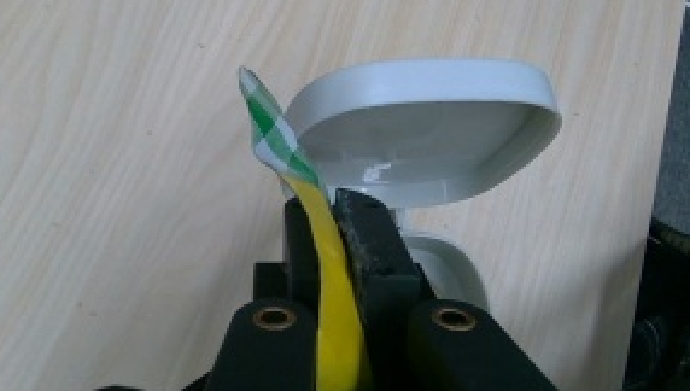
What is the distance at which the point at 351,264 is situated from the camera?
93 mm

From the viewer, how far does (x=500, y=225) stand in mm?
316

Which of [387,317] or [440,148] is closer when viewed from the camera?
[387,317]

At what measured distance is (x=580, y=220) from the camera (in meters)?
0.327

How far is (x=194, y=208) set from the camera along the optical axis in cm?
28.6

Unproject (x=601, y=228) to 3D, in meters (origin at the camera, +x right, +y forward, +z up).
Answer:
(0.151, 0.328, -0.020)

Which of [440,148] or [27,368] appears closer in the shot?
[440,148]

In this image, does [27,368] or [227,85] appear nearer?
[27,368]

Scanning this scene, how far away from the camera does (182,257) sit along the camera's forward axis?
27.7 centimetres

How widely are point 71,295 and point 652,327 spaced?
389mm

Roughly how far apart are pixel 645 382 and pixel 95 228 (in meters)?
0.384

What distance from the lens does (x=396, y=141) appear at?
160 mm

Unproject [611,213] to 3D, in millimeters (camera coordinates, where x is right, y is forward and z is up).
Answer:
(158, 332, -11)

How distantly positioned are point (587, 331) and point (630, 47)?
0.639ft

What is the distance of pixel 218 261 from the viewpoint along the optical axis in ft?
0.917

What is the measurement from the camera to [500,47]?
0.354m

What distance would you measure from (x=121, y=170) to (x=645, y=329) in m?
0.373

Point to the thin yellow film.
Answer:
(336, 319)

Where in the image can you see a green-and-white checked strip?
(269, 129)
